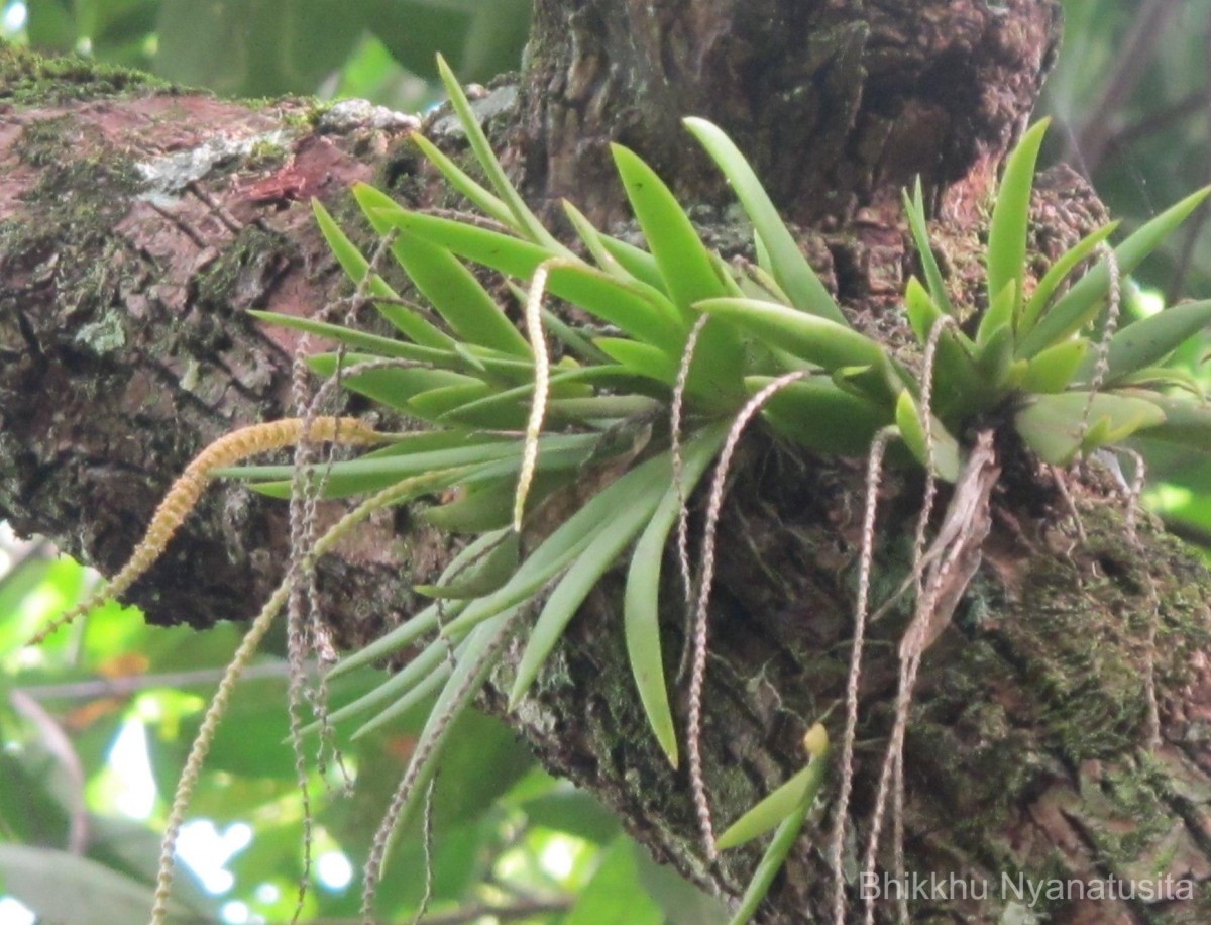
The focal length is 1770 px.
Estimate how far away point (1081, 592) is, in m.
0.378
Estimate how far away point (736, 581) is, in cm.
38.2
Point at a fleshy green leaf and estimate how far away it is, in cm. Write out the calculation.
Position in the image: (561, 278)
Edge pixels: (357, 195), (682, 328)
Span in the image = sqrt((682 - 357)**2 + (328 - 195)**2) = 351 px
Actual span ~ 7.1 cm
Depth = focal length * actual span / span in the image = 1770 * 7.1 / 351 = 35.8 cm
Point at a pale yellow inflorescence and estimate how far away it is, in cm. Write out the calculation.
Position in the image: (198, 485)
Edge pixels: (30, 640), (350, 417)
Span in the image = sqrt((350 - 30)**2 + (640 - 417)**2) = 390 px
Actual span ~ 8.4 cm
Depth = focal length * actual span / span in the image = 1770 * 8.4 / 390 = 38.1 cm
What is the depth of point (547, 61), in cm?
46.2
